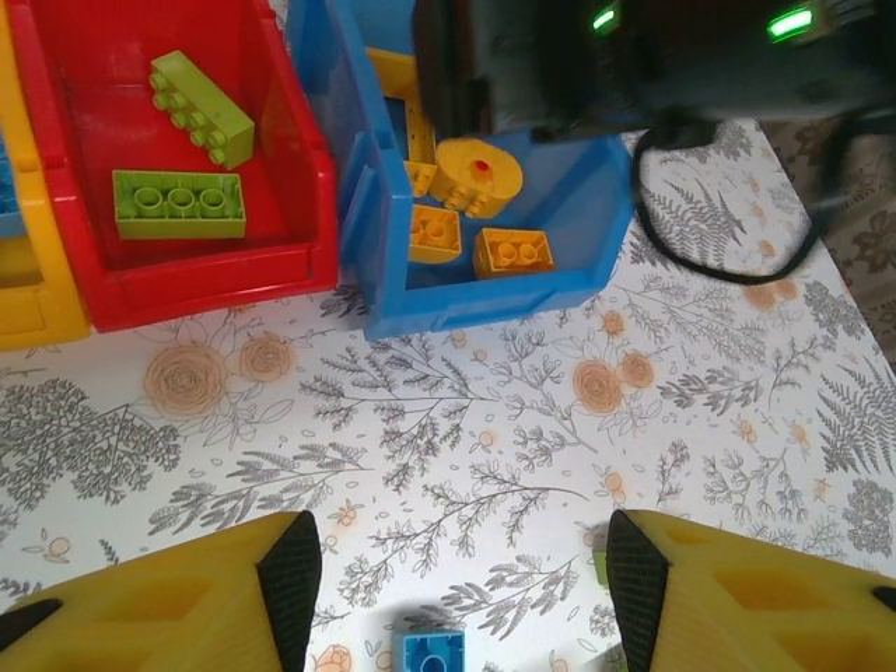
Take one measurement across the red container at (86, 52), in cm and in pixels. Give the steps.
True span ≈ 12.2 cm
Edges: (46, 174), (308, 107)
Apparent span = √((308 - 46)² + (174 - 107)²) = 270 px
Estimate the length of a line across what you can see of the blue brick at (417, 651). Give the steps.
True span ≈ 3.5 cm
Edges: (392, 651), (464, 651)
Apparent span = 464 - 392 = 72 px
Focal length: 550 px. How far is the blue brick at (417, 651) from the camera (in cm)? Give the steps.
Depth = focal length × true span / apparent span = 550 × 3.5 / 72 = 26.7 cm
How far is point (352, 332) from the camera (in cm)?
33.0
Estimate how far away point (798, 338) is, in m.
0.485
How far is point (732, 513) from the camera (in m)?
0.385
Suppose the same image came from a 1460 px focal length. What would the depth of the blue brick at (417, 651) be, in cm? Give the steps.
Depth = focal length × true span / apparent span = 1460 × 3.5 / 72 = 71.0 cm
